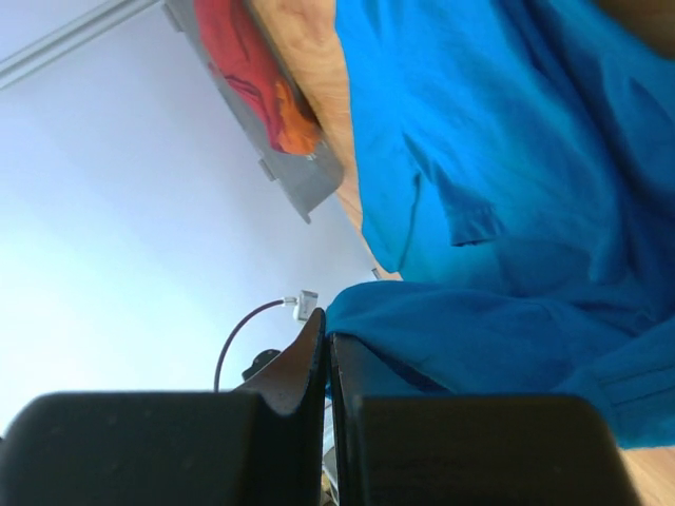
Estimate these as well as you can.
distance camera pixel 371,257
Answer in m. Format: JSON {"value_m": 1.028}
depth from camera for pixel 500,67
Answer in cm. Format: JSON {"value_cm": 16.1}
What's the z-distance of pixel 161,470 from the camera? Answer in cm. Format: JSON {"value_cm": 2.9}
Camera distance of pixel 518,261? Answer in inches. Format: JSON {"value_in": 10.0}
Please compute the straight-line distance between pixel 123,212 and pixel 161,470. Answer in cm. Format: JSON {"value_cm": 91.6}
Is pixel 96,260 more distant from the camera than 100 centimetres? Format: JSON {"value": false}
